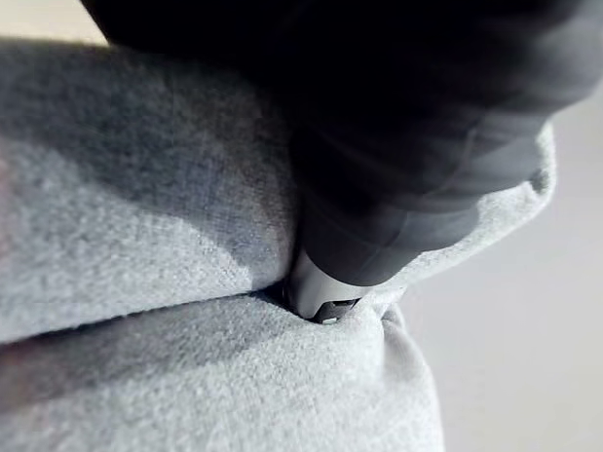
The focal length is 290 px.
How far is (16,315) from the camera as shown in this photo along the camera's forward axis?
2.46 inches

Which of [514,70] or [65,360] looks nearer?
[514,70]

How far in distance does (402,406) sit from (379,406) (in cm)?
1.1

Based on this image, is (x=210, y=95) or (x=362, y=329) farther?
(x=362, y=329)

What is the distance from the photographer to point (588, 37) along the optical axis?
42 millimetres

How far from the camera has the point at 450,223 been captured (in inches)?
2.73

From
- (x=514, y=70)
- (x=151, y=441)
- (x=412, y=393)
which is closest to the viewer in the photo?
(x=514, y=70)

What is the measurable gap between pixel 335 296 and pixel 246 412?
0.03 meters

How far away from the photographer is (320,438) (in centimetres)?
7.0

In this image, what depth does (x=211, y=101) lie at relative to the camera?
0.223ft

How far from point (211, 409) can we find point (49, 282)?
0.04 meters

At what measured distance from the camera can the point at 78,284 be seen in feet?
0.21

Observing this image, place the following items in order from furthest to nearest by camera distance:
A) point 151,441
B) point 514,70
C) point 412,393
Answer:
point 412,393 > point 151,441 > point 514,70

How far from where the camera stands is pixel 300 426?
6.9cm

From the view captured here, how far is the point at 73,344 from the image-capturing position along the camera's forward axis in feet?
0.24

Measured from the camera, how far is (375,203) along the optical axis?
6.5 centimetres

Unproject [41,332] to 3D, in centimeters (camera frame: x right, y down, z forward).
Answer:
(-6.6, 2.7, 7.5)

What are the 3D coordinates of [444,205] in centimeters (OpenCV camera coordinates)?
(3.1, -0.5, 6.3)

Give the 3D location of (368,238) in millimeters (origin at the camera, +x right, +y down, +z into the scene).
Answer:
(15, 3, 67)

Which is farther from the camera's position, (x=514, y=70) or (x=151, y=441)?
(x=151, y=441)

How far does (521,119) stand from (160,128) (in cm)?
7.1

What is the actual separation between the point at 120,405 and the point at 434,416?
0.323 ft

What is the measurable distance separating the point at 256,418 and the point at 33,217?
6.4cm
